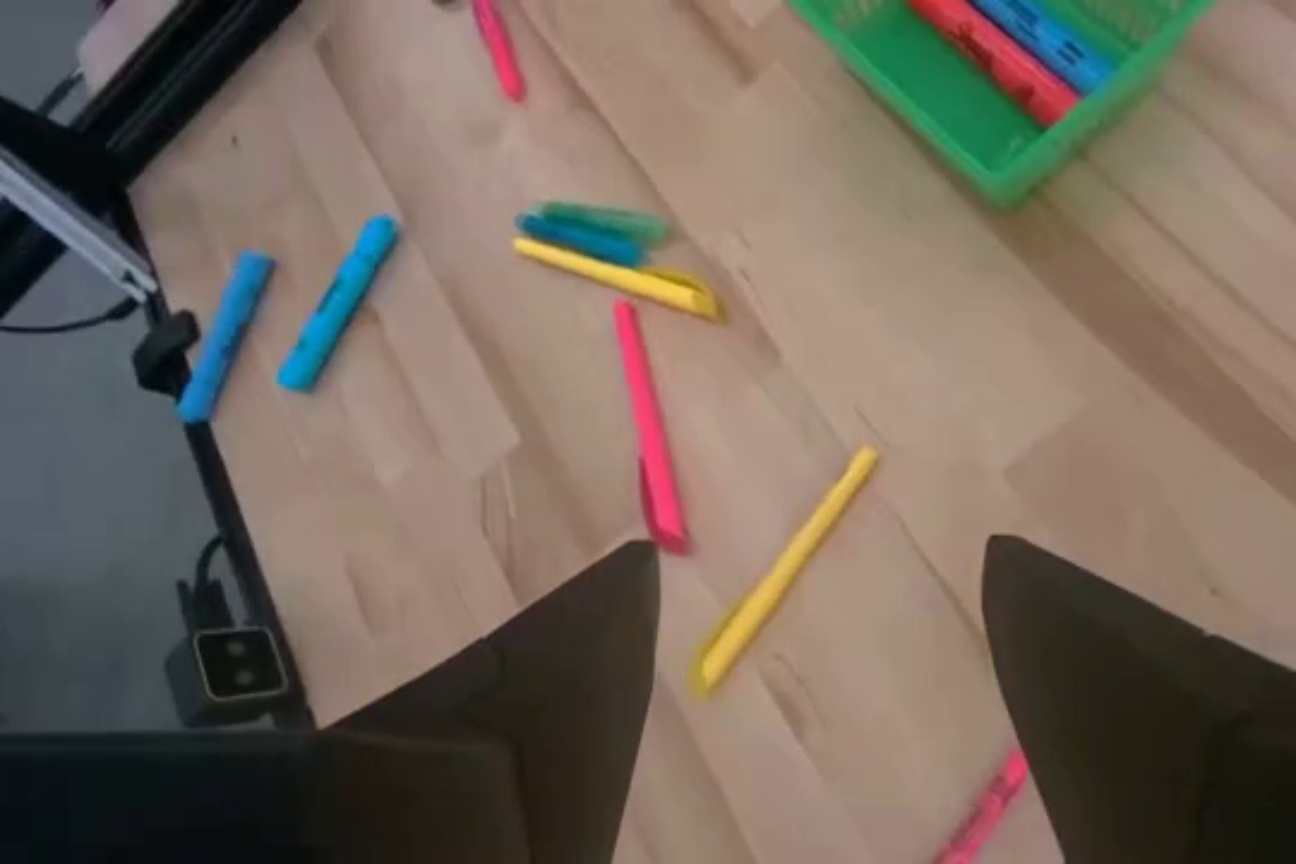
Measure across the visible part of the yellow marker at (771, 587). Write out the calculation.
Real size ≈ 13.2 cm
Endpoints: (697, 684), (875, 452)
Size in the image = sqrt((875 - 697)^2 + (684 - 452)^2) = 292 px
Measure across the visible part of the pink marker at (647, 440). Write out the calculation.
Real size ≈ 13.5 cm
Endpoints: (618, 301), (670, 550)
Size in the image = sqrt((670 - 618)^2 + (550 - 301)^2) = 254 px
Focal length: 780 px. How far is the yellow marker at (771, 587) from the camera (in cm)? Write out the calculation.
Distance = focal length * real size / size in the image = 780 * 13.2 / 292 = 35.3 cm
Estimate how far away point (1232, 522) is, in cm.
29.6
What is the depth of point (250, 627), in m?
0.44
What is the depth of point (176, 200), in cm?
58.0
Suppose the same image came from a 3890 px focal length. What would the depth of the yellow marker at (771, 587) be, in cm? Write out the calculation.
Distance = focal length * real size / size in the image = 3890 * 13.2 / 292 = 175.8 cm
